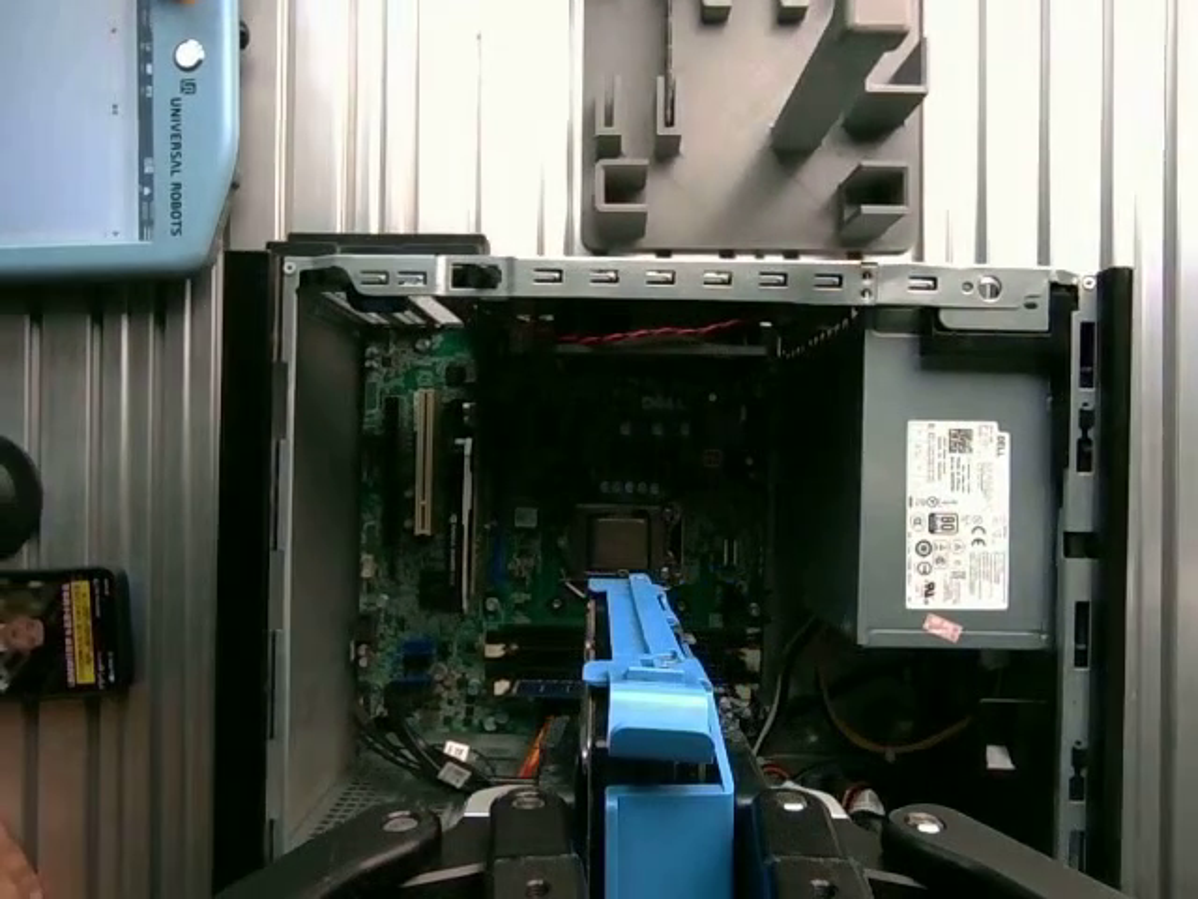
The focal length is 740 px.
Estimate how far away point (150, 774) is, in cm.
46.3
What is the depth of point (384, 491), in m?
0.445
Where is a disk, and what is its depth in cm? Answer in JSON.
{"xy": [648, 684], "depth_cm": 13.5}
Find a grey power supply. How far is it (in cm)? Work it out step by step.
Position in the image: (946, 489)
Edges: (913, 645), (925, 351)
Size in the image = sqrt((925 - 913)^2 + (645 - 351)^2) = 294 px
Actual size ≈ 12.1 cm
Depth = focal length * actual size / size in the image = 740 * 12.1 / 294 = 30.5 cm
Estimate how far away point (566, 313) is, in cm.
30.8
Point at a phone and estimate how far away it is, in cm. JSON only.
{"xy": [66, 632], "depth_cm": 45.0}
